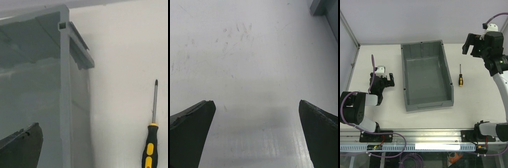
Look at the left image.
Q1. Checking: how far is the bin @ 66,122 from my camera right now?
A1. 341 mm.

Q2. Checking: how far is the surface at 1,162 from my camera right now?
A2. 96 mm.

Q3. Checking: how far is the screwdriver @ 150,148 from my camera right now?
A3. 421 mm.

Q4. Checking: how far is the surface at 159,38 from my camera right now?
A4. 518 mm.

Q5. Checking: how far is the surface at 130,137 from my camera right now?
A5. 466 mm.

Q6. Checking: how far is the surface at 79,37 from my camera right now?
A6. 443 mm.

